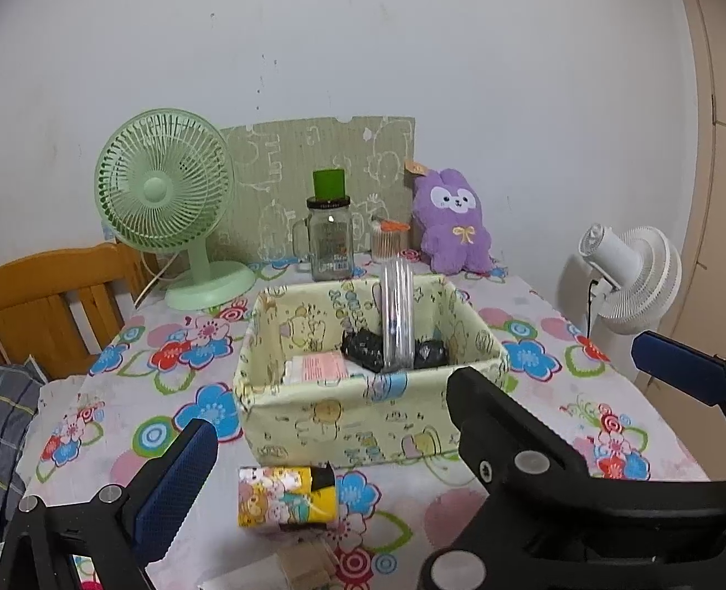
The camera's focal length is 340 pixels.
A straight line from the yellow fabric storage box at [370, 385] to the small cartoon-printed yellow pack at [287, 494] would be 10 cm long.
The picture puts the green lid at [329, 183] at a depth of 52 cm.
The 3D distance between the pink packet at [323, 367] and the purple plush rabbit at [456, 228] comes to 40 cm.
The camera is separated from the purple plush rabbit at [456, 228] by 59 cm.
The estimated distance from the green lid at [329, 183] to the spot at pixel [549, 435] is 52 cm.
